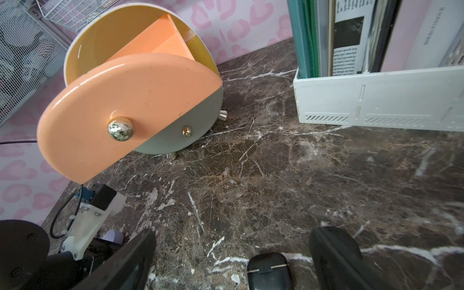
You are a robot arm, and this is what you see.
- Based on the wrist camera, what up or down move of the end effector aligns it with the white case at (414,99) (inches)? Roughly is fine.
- Up: 2 inches
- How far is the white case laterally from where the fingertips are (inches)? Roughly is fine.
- Right: 8 inches
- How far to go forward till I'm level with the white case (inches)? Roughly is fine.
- 5 inches
